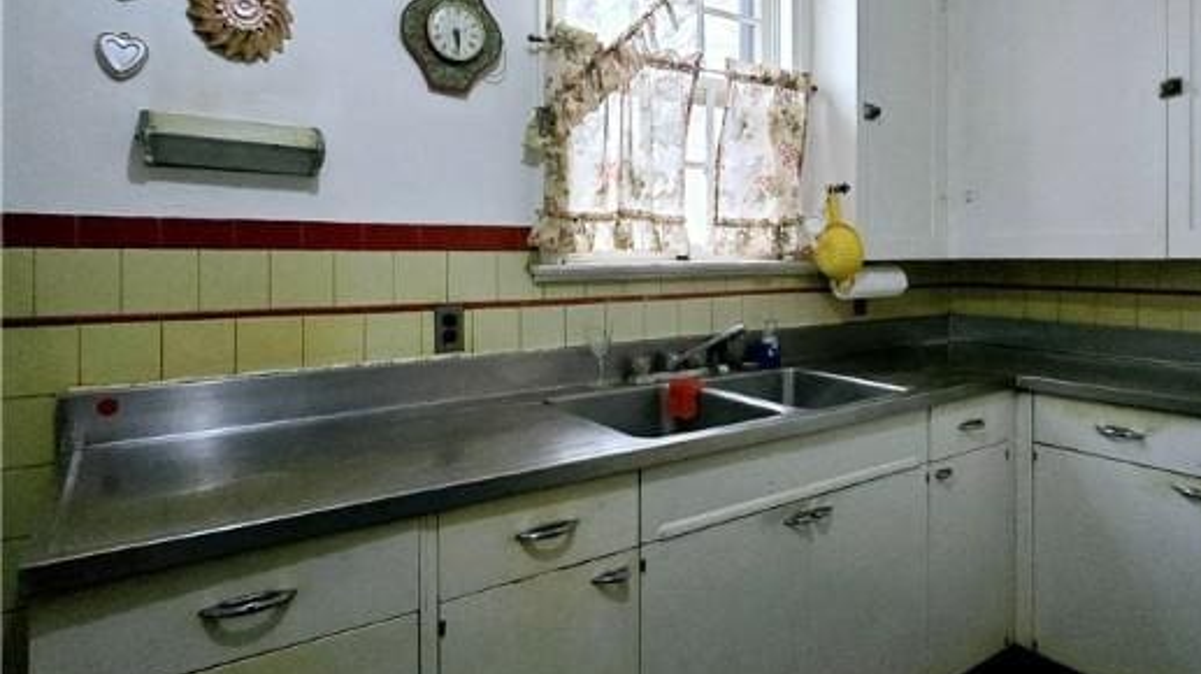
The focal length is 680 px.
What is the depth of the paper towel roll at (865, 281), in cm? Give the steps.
Edge pixels: (831, 288), (908, 277)
Actual size ≈ 25.9 cm
Size in pixels = sqrt((908 - 831)^2 + (288 - 277)^2) = 78 px
Distance = focal length * actual size / size in pixels = 680 * 25.9 / 78 = 225.8 cm
